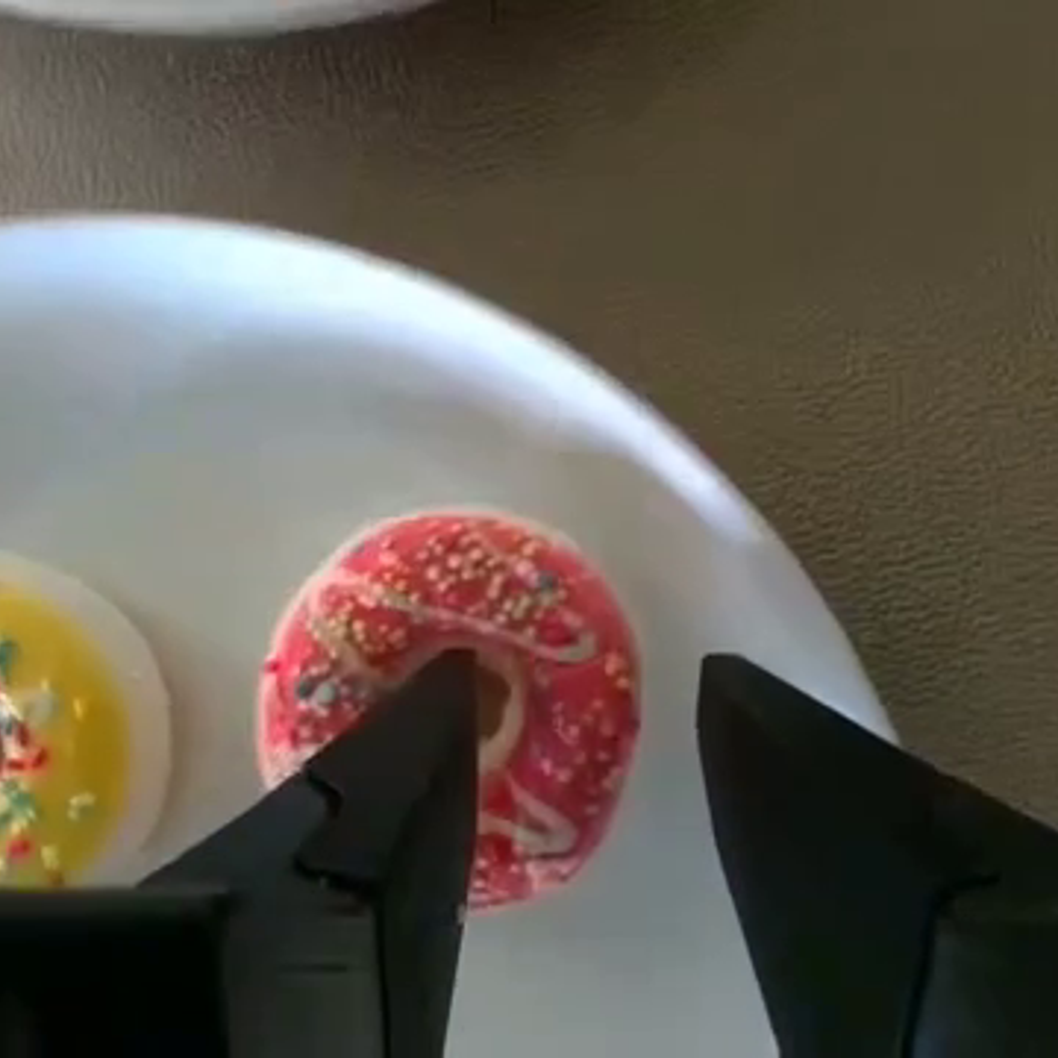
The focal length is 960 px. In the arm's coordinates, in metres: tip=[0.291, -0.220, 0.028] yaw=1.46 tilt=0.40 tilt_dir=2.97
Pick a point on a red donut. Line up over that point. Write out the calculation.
Red donut: pixel (577, 706)
Going straight down, the gripper lands at: (602, 699)
Offset right in the image ≈ -0.003 m
Offset up in the image ≈ 0.000 m
Image right, in the arm's axes = (cos(yaw), sin(yaw)) = (cos(1.46), sin(1.46)) = (0.111, 0.994)
Image up, in the arm's axes = (-sin(yaw), cos(yaw)) = (-0.994, 0.111)
Move = offset right × image right + offset up × image up = -0.003 × (0.111, 0.994) + 0.000 × (-0.994, 0.111) = (0.000, -0.003) m
New position = tip + move = (0.291, -0.220) + (0.000, -0.003) = (0.291, -0.223) m
Length of the move = √(0.000² + (-0.003)²) = 0.003 m
Lined up already (within 0.02 m)? 0.003 < 0.02, so yes
